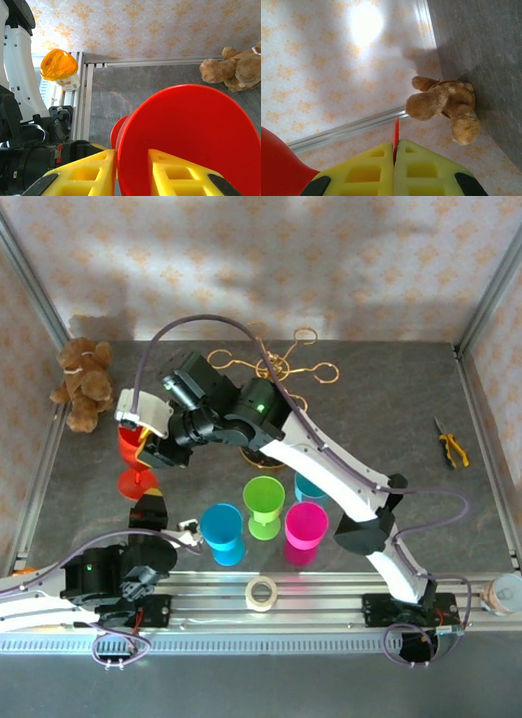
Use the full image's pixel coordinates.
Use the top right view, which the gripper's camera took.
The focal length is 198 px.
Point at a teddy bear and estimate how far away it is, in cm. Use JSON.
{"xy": [444, 105], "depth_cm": 45.1}
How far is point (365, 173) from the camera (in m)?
0.07
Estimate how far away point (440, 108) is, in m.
0.44
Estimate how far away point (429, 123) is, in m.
0.70
